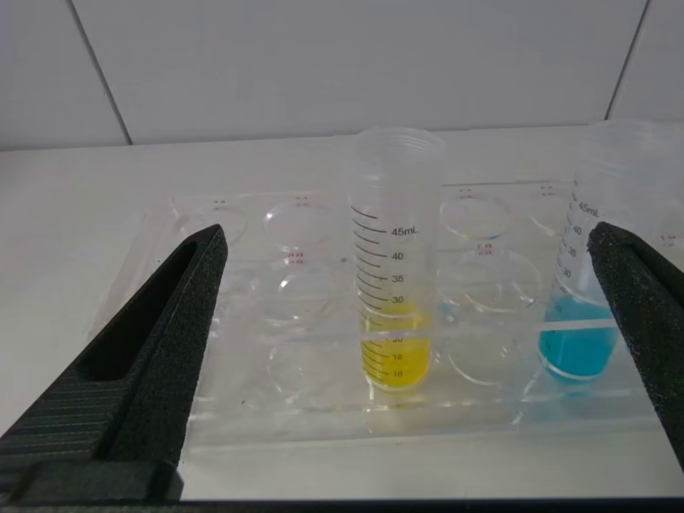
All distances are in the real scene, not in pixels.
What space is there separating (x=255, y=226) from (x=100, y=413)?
0.246m

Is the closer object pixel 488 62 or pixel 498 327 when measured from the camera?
pixel 498 327

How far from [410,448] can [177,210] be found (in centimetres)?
22.4

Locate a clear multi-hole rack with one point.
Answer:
(293, 420)

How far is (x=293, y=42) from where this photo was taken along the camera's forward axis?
338 mm

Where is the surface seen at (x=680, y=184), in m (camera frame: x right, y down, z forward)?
(0.248, -0.053, 0.317)

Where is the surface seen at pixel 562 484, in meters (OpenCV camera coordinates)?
(0.092, 0.094, 0.184)

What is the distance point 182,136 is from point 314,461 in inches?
11.66

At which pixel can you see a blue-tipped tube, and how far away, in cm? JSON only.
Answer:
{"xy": [581, 314], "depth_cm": 16.6}

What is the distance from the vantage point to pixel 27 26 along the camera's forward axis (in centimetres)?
33.1

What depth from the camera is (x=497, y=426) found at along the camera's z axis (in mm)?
202

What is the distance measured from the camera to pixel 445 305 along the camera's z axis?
25.2 centimetres

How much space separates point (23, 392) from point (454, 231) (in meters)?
0.250

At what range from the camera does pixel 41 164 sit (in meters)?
0.380

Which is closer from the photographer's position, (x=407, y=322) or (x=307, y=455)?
(x=407, y=322)

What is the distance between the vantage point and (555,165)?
13.43 inches

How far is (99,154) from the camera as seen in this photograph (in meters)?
0.384

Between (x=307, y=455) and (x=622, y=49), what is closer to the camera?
(x=307, y=455)

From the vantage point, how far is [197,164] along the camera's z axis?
367mm
